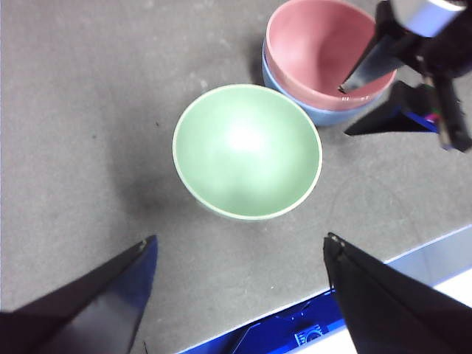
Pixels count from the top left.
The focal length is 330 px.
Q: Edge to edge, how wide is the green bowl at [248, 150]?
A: Around 14.6 centimeters.
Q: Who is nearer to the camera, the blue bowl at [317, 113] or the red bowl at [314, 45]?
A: The blue bowl.
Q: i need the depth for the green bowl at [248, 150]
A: Around 39.7 centimeters.
